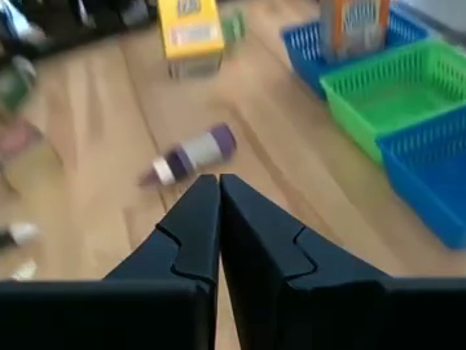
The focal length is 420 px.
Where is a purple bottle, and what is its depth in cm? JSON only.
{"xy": [190, 157], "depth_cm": 46.4}
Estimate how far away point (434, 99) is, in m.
0.489
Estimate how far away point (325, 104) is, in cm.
52.6
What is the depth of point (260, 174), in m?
0.462
